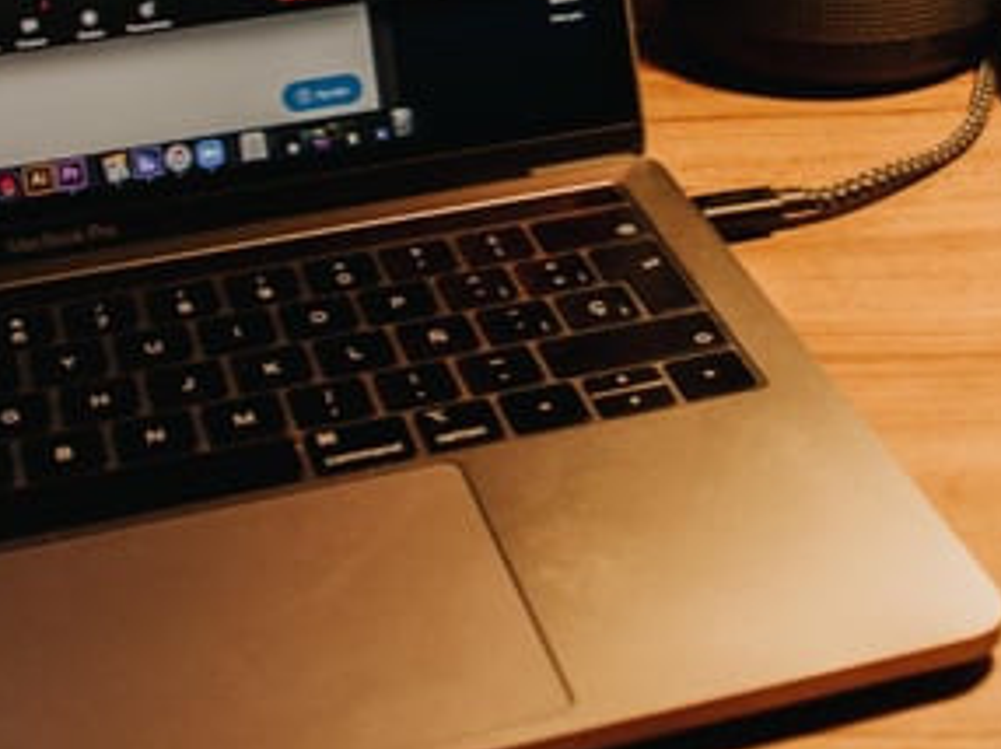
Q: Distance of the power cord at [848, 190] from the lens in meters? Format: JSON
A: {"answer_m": 0.710}
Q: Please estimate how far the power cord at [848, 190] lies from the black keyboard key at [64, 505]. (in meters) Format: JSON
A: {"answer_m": 0.210}
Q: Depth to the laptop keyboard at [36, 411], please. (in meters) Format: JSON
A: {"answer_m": 0.638}
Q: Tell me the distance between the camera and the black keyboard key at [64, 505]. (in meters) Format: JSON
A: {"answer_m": 0.613}
